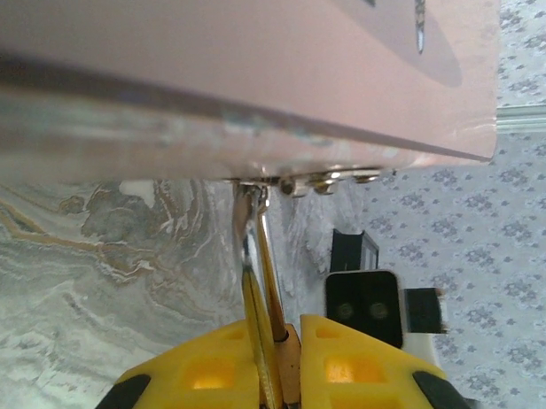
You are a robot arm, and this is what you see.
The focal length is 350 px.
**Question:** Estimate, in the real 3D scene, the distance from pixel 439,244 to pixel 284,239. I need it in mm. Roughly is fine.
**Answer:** 526

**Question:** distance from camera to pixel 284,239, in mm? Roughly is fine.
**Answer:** 317

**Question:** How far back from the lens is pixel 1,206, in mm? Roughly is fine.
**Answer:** 103

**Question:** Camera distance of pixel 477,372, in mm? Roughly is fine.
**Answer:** 622

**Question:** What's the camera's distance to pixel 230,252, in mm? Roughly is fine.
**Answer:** 227

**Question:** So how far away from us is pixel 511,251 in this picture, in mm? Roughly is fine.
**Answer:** 668

